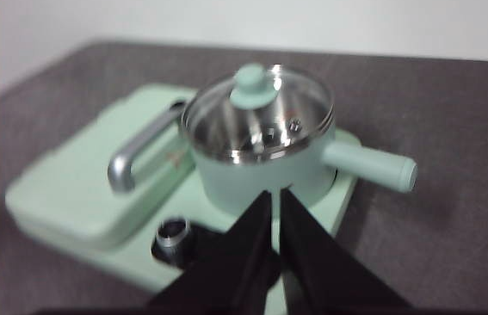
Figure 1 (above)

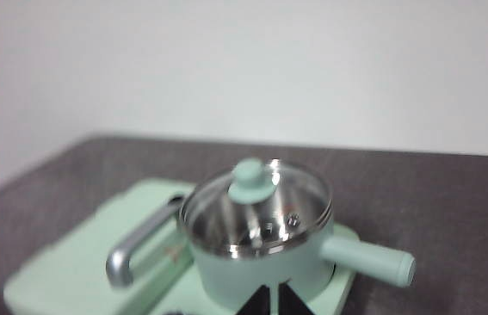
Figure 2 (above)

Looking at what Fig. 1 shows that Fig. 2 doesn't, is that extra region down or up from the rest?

down

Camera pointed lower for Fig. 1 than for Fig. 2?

yes

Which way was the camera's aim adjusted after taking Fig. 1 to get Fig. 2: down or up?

up

